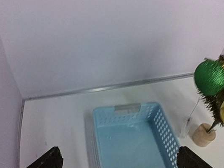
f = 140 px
Question: Report fingertip-to-green ball @ [211, 77] range. Give it in cm. A rough figure will do.
Answer: 25 cm.

